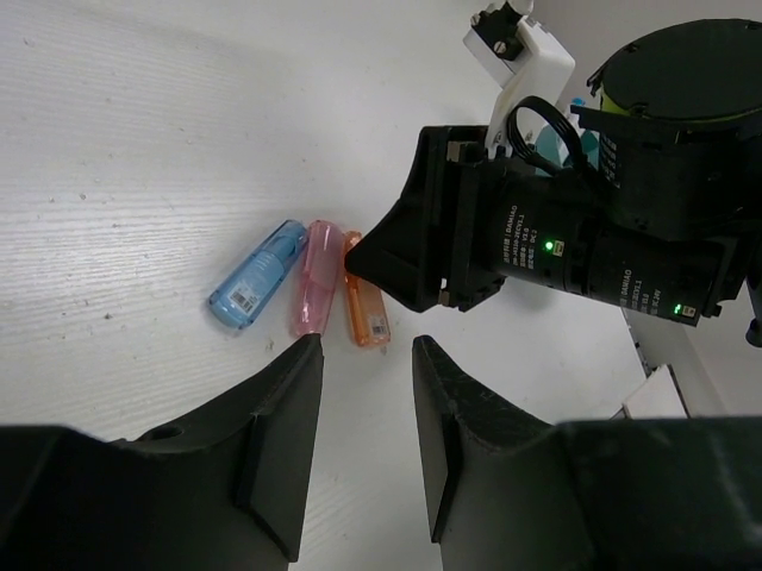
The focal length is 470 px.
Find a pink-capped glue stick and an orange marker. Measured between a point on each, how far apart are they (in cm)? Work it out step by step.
Pink-capped glue stick: at (318, 276), depth ≈ 30.2 cm
Orange marker: at (369, 320), depth ≈ 32.1 cm
Gap across the image ≈ 4.4 cm
Depth gap = 32.1 - 30.2 = 1.9 cm
Total distance = √(gap across the image² + depth gap²) = √(4.4² + 1.9²) = 4.8 cm
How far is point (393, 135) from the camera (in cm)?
42.1
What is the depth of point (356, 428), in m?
0.301
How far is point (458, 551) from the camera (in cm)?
7.5
